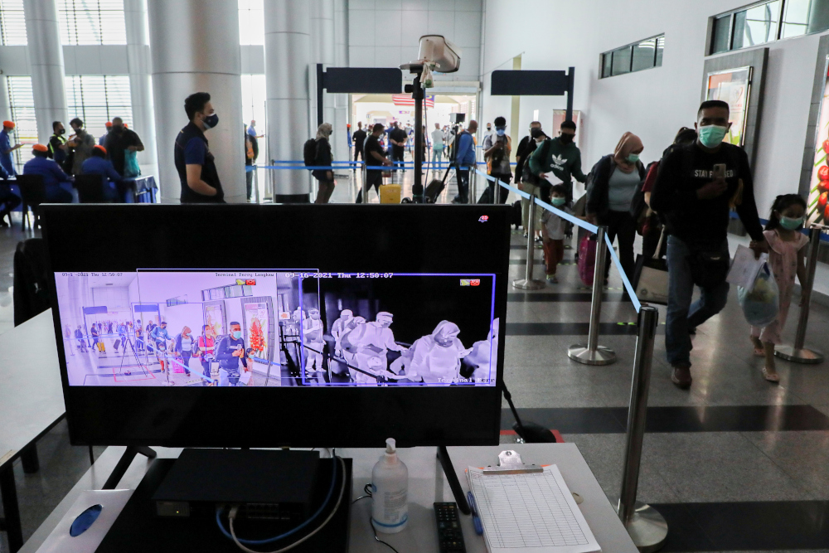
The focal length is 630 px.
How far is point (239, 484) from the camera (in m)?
1.331
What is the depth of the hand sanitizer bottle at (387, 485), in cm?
134.3
